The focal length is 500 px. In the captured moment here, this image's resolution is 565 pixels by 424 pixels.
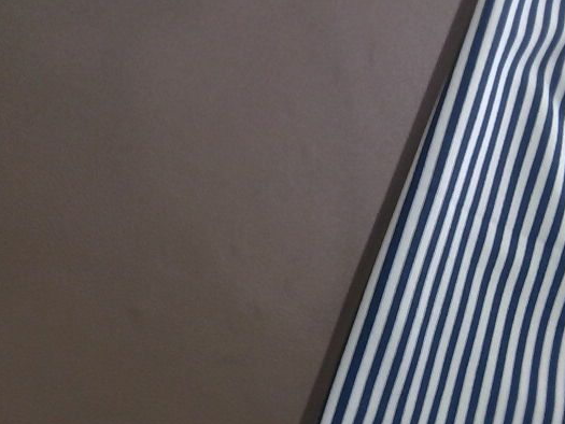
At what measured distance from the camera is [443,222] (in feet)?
0.546

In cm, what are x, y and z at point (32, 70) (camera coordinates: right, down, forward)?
(-7.4, -4.2, 15.3)

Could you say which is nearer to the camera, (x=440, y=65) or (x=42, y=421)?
(x=42, y=421)

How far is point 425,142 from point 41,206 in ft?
0.401

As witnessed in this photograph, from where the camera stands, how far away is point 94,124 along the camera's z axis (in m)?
0.154

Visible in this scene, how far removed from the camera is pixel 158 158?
0.156 meters

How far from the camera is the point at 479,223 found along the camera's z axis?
6.67 inches

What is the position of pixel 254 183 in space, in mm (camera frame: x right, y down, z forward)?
(-9, -9, 159)

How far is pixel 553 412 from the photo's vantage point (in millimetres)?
164

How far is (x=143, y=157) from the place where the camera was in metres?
0.155

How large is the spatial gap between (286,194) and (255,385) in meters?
0.060

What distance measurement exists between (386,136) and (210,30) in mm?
66

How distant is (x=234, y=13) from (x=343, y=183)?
6.5 cm

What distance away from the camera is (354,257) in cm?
16.2

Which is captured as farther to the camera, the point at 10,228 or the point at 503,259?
the point at 503,259

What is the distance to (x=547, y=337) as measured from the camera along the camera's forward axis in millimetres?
169

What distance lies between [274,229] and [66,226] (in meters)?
0.062

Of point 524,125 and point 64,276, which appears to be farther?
point 524,125

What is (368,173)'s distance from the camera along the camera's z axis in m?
0.165

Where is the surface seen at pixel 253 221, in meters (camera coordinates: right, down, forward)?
(-0.009, 0.003, 0.158)

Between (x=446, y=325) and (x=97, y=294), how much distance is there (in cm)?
11.0
